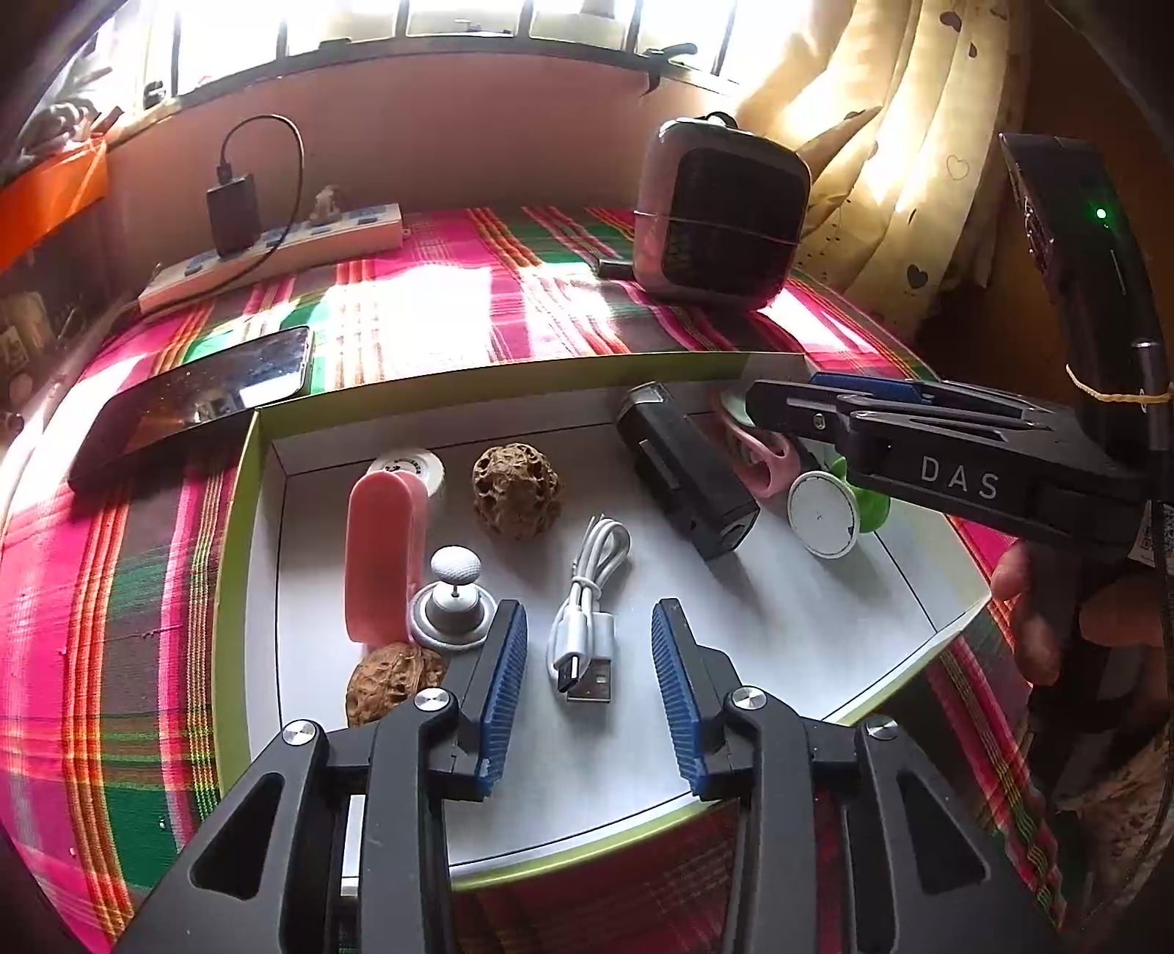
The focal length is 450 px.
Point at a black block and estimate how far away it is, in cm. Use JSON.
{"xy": [686, 473], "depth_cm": 14.6}
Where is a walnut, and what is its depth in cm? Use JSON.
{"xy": [392, 678], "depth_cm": 9.1}
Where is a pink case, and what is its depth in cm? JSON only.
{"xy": [386, 551], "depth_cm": 10.6}
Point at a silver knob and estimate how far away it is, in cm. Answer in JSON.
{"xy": [453, 605], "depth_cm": 10.8}
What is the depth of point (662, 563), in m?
0.152
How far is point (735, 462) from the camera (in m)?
0.187
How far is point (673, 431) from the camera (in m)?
0.156
